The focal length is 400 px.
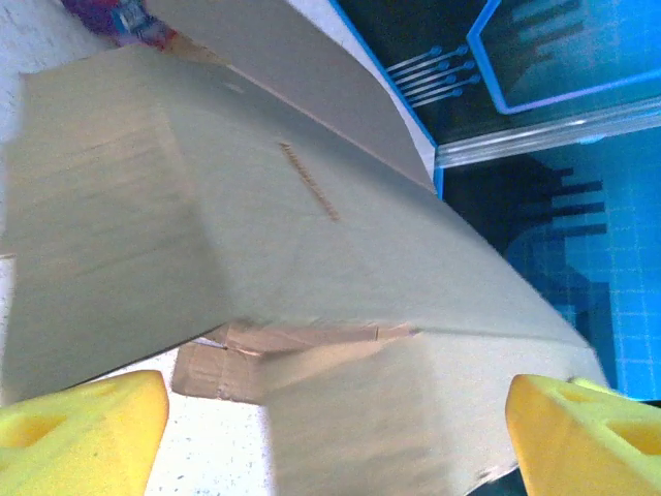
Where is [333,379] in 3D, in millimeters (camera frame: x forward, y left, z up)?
(128, -1, -42)

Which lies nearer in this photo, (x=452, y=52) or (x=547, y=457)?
(x=547, y=457)

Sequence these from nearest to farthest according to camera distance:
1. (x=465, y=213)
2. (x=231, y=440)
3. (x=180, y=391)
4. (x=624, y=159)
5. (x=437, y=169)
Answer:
(x=180, y=391)
(x=231, y=440)
(x=624, y=159)
(x=465, y=213)
(x=437, y=169)

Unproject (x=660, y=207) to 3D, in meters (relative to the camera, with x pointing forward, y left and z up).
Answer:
(0.672, -0.557, 0.068)

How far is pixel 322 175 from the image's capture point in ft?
0.62

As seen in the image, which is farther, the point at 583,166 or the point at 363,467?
the point at 583,166

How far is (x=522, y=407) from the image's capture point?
0.09m

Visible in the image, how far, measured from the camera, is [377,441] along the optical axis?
123 millimetres

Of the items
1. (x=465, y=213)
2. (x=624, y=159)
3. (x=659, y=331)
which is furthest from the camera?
(x=465, y=213)

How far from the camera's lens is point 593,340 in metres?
0.66

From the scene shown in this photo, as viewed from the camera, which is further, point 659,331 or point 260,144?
point 659,331

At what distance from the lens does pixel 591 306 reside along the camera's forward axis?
67.9 cm

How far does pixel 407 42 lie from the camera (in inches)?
26.33

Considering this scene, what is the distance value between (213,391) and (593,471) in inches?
13.41

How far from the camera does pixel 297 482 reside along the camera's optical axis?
118 millimetres

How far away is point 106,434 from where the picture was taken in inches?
2.76

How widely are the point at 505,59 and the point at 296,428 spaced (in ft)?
2.40

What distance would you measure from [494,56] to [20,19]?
65.3cm

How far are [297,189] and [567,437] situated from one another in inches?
4.75

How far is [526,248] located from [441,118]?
1.030 ft

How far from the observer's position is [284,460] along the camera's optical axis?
0.12 m

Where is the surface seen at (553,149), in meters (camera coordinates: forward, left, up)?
(0.807, -0.450, 0.198)

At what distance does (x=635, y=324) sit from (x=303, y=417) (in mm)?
717
